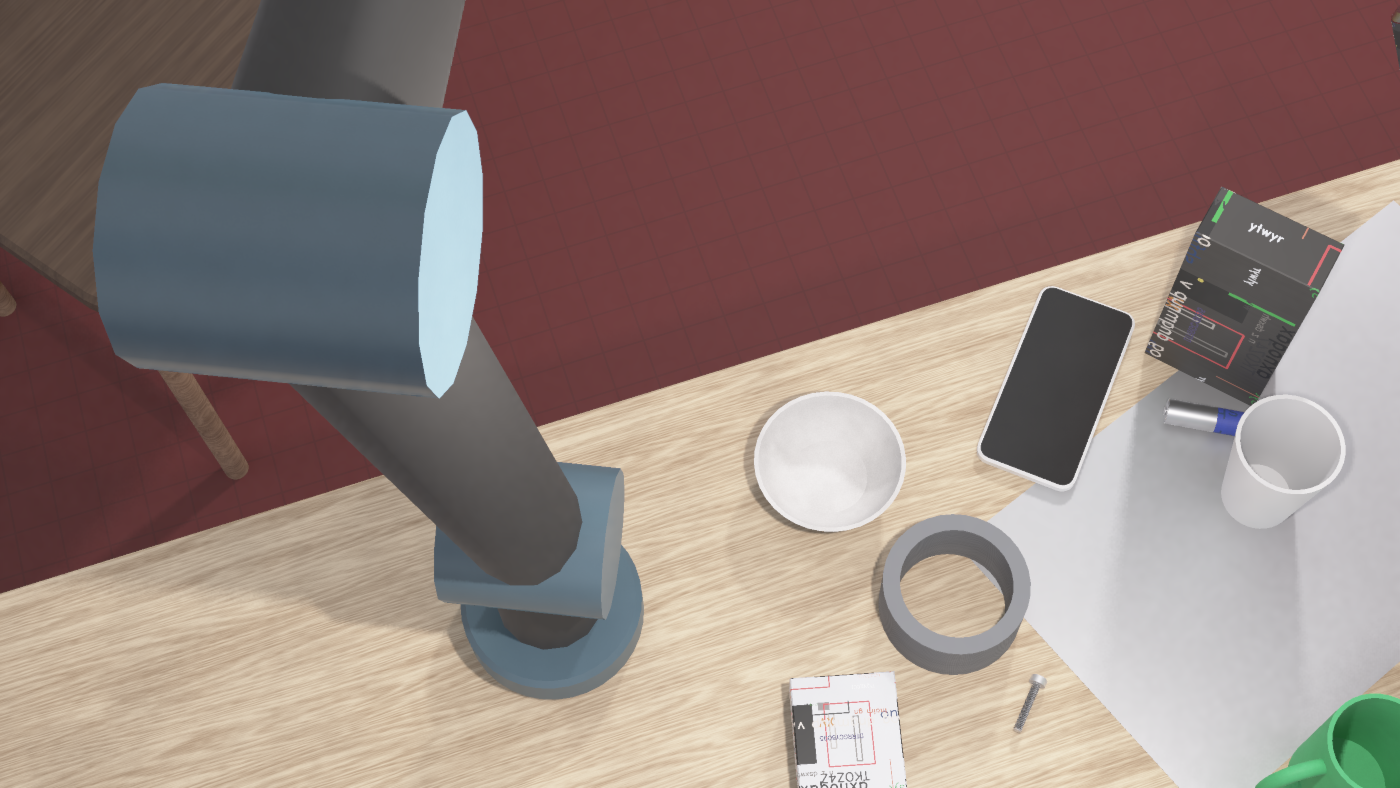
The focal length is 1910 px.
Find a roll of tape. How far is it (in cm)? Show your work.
Position in the image: (974, 547)
Endpoints: (935, 671), (973, 517)
Span in the image = sqrt((973 - 935)**2 + (671 - 517)**2) = 159 px
True span ~ 10.7 cm
Distance from the camera = focal length * true span / span in the image = 1910 * 10.7 / 159 = 128.5 cm
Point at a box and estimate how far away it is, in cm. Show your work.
Position in the image: (1241, 295)
Endpoints: (1181, 267), (1299, 326)
Span in the image = sqrt((1299 - 1181)**2 + (326 - 267)**2) = 132 px
True span ~ 8.6 cm
Distance from the camera = focal length * true span / span in the image = 1910 * 8.6 / 132 = 124.4 cm
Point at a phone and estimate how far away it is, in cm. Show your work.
Position in the image: (1056, 388)
Endpoints: (1008, 369), (1103, 405)
Span in the image = sqrt((1103 - 1008)**2 + (405 - 369)**2) = 102 px
True span ~ 7.2 cm
Distance from the camera = focal length * true span / span in the image = 1910 * 7.2 / 102 = 134.8 cm
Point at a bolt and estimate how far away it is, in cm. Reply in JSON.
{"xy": [1030, 699], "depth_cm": 128.9}
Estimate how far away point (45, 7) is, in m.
1.99
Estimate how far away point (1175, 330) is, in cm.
135.3
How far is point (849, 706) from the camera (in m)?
1.27
